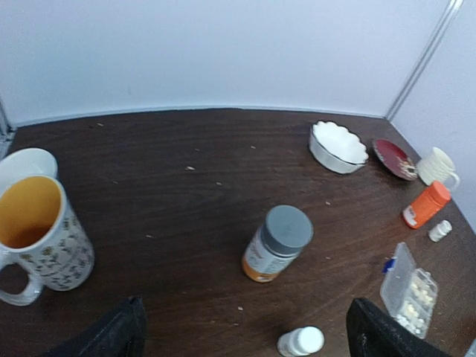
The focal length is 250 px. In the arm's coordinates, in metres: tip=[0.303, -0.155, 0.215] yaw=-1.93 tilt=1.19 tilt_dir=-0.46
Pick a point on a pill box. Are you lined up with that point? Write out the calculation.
Pill box: at (409, 290)
Spot straight below the gripper: (204, 352)
Gap right in the picture ≈ 0.335 m
Gap up in the picture ≈ 0.079 m
Picture right, in the arm's axes = (cos(yaw), sin(yaw)) = (cos(-1.93), sin(-1.93)) = (-0.352, -0.936)
Picture up, in the arm's axes = (-sin(yaw), cos(yaw)) = (0.936, -0.352)
Move = gap right · picture right + gap up · picture up = 0.335 · (-0.352, -0.936) + 0.079 · (0.936, -0.352) = (-0.044, -0.341) m
Target = tip + move = (0.303, -0.155) + (-0.044, -0.341) = (0.259, -0.496) m
Distance to move = √((-0.044)² + (-0.341)²) = 0.344 m
Lined up (within 0.02 m)? 0.344 ≥ 0.02, so no
